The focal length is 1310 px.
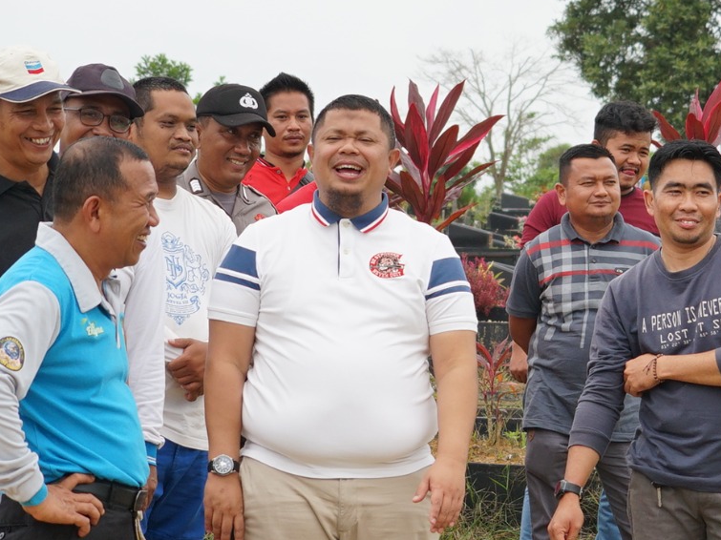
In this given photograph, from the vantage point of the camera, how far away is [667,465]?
12.4ft

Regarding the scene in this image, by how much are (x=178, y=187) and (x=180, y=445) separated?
2.90 ft

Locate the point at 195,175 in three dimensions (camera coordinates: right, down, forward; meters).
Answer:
(-0.62, -0.36, 5.00)

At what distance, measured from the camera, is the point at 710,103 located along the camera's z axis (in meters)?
7.62

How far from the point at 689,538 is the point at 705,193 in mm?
1032

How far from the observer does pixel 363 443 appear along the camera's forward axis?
11.5 feet

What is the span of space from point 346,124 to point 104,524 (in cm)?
130

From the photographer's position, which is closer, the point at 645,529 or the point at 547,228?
the point at 645,529

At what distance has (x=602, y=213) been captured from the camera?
519 centimetres

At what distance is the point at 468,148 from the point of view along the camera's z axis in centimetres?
610

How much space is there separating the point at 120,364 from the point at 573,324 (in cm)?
240

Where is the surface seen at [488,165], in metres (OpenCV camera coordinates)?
(0.62, -0.51, 6.35)

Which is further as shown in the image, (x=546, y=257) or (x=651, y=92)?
(x=651, y=92)

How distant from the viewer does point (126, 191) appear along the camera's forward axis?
323 centimetres

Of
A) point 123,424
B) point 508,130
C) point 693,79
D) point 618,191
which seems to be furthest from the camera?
point 508,130

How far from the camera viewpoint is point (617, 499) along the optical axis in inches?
202

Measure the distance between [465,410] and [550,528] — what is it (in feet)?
1.36

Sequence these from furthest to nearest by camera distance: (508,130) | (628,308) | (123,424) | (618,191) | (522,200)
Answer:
(508,130)
(522,200)
(618,191)
(628,308)
(123,424)

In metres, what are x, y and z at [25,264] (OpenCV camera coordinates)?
(-0.79, -0.01, 3.17)

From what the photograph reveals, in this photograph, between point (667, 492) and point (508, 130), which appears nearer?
point (667, 492)

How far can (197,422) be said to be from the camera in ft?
14.0

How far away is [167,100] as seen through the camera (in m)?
4.48

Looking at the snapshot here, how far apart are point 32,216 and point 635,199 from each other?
3.03m
